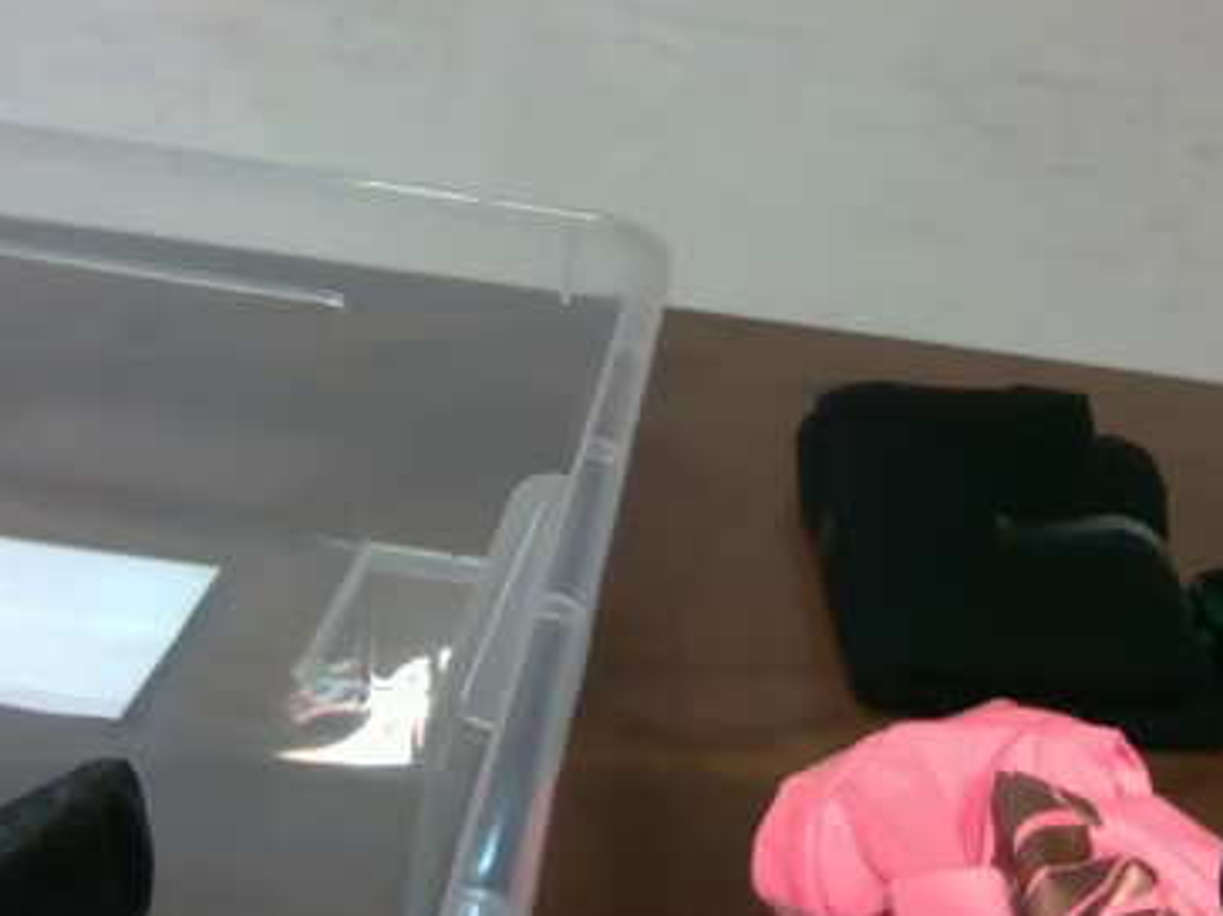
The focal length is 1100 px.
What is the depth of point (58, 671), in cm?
31.8
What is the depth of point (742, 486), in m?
0.47
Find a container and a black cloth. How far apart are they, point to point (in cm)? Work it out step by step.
Container: pixel (122, 429), depth ≈ 37.2 cm
Black cloth: pixel (982, 510), depth ≈ 40.1 cm
Gap across the image ≈ 30.2 cm
Depth gap = 40.1 - 37.2 = 2.9 cm
Total distance = √(gap across the image² + depth gap²) = √(30.2² + 2.9²) = 30.3 cm
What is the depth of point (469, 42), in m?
0.54
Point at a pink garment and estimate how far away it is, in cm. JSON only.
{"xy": [877, 870], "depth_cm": 25.4}
